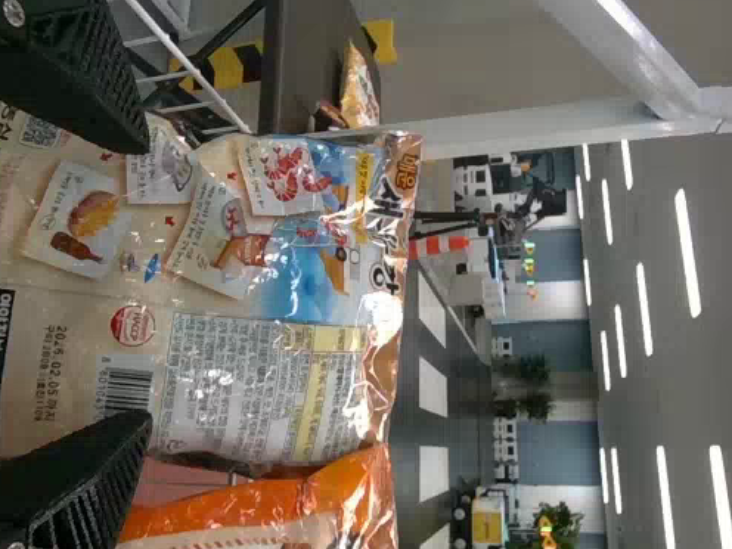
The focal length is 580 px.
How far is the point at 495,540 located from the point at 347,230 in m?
8.25

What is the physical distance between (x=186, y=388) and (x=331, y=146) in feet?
0.40

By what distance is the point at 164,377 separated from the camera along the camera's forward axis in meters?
0.22

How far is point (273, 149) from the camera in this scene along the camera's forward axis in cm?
25.0

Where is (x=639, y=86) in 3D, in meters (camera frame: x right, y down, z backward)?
(0.115, -0.080, -0.243)

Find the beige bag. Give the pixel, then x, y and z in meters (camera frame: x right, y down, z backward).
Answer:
[191, 298], at (-0.067, 0.009, -0.226)

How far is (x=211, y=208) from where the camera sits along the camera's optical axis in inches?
9.07

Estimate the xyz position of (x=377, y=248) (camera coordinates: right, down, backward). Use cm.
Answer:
(0.5, -1.2, -26.2)

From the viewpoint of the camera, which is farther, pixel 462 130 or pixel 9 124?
pixel 462 130

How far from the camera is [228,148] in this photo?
0.24m

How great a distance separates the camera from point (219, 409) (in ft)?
0.73

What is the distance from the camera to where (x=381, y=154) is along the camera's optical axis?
271 millimetres

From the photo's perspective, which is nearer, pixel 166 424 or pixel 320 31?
pixel 166 424

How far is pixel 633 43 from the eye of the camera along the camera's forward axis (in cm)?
22.0

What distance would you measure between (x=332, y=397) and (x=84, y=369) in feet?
0.31

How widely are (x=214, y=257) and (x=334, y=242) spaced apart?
1.95 inches

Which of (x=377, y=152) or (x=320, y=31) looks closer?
(x=377, y=152)

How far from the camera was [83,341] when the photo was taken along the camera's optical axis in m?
0.21
